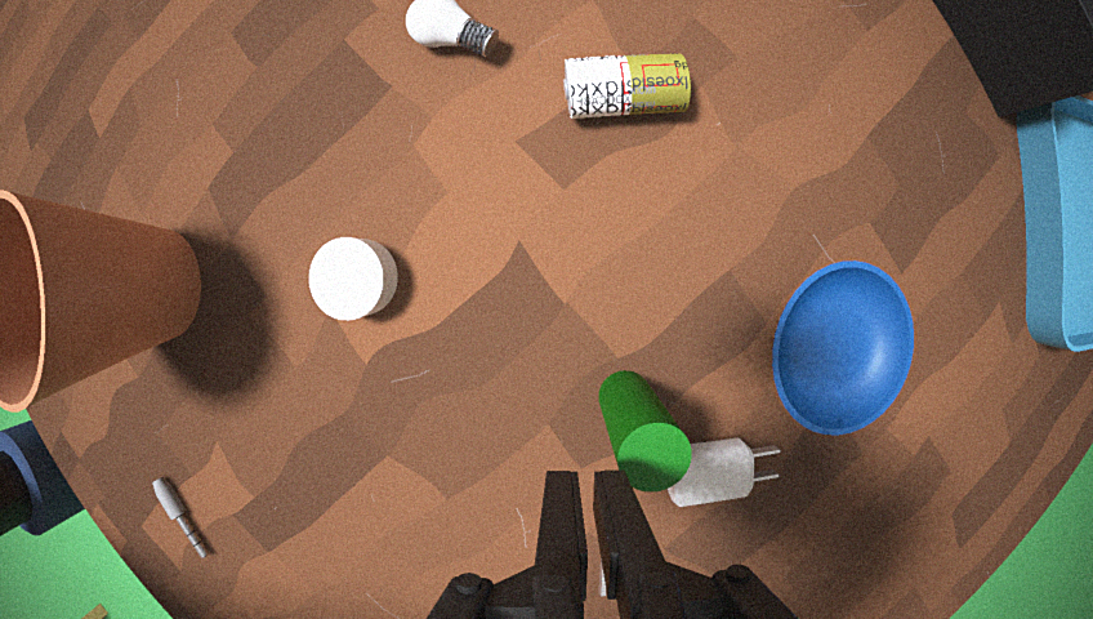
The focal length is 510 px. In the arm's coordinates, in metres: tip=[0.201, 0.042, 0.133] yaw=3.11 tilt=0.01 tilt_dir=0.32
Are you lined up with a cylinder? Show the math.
Cylinder: pixel (643, 433)
Spot straight below the gripper: (574, 402)
Offset right in the image ≈ 0.019 m
Offset up in the image ≈ 0.011 m, after correcting for the viewing angle (in raw pixels, the point is below the landing spot)
Image right, in the arm's axes = (cos(yaw), sin(yaw)) = (cos(3.11), sin(3.11)) = (-1.000, 0.032)
Image up, in the arm's axes = (-sin(yaw), cos(yaw)) = (-0.032, -1.000)
Move = offset right × image right + offset up × image up = 0.019 × (-1.000, 0.032) + 0.011 × (-0.032, -1.000) = (-0.019, -0.010) m
Goal = tip + move = (0.201, 0.042) + (-0.019, -0.010) = (0.182, 0.032) m
Length of the move = √((-0.019)² + (-0.010)²) = 0.021 m
Lined up (within 0.02 m)? 0.021 ≥ 0.02, so no
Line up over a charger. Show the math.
Charger: pixel (719, 472)
Spot straight below the gripper: (574, 402)
Offset right in the image ≈ 0.063 m
Offset up in the image ≈ -0.027 m
Image right, in the arm's axes = (cos(yaw), sin(yaw)) = (cos(3.11), sin(3.11)) = (-1.000, 0.032)
Image up, in the arm's axes = (-sin(yaw), cos(yaw)) = (-0.032, -1.000)
Move = offset right × image right + offset up × image up = 0.063 × (-1.000, 0.032) + (-0.027) × (-0.032, -1.000) = (-0.062, 0.029) m
Goal = tip + move = (0.201, 0.042) + (-0.062, 0.029) = (0.139, 0.071) m
Length of the move = √((-0.062)² + 0.029²) = 0.068 m
Already lined up (within 0.02 m)? 0.068 ≥ 0.02, so no
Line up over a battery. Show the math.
Battery: pixel (627, 85)
Spot straight below the gripper: (574, 402)
Offset right in the image ≈ 0.020 m
Offset up in the image ≈ 0.134 m
Image right, in the arm's axes = (cos(yaw), sin(yaw)) = (cos(3.11), sin(3.11)) = (-1.000, 0.032)
Image up, in the arm's axes = (-sin(yaw), cos(yaw)) = (-0.032, -1.000)
Move = offset right × image right + offset up × image up = 0.020 × (-1.000, 0.032) + 0.134 × (-0.032, -1.000) = (-0.024, -0.133) m
Goal = tip + move = (0.201, 0.042) + (-0.024, -0.133) = (0.177, -0.091) m
Length of the move = √((-0.024)² + (-0.133)²) = 0.135 m
Already lined up (within 0.02 m)? 0.135 ≥ 0.02, so no
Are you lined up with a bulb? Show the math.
Bulb: pixel (449, 27)
Spot straight below the gripper: (574, 402)
Offset right in the image ≈ -0.054 m
Offset up in the image ≈ 0.164 m
Image right, in the arm's axes = (cos(yaw), sin(yaw)) = (cos(3.11), sin(3.11)) = (-1.000, 0.032)
Image up, in the arm's axes = (-sin(yaw), cos(yaw)) = (-0.032, -1.000)
Move = offset right × image right + offset up × image up = -0.054 × (-1.000, 0.032) + 0.164 × (-0.032, -1.000) = (0.049, -0.166) m
Goal = tip + move = (0.201, 0.042) + (0.049, -0.166) = (0.250, -0.124) m
Length of the move = √(0.049² + (-0.166)²) = 0.173 m
Lined up (within 0.02 m)? 0.173 ≥ 0.02, so no
